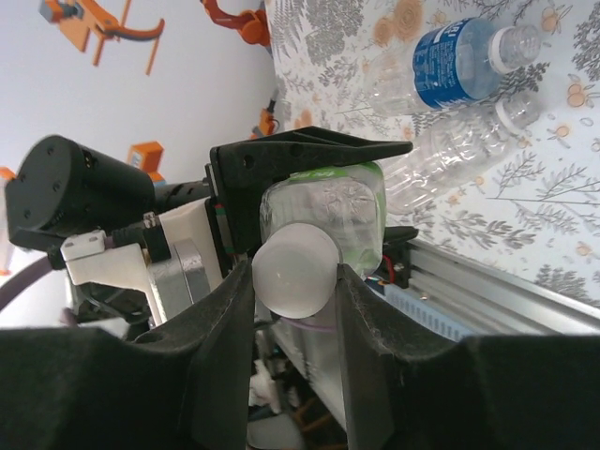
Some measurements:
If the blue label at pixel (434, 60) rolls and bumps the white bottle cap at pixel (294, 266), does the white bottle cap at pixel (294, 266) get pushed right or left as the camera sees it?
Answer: left
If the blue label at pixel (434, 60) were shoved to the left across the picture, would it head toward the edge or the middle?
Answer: the middle
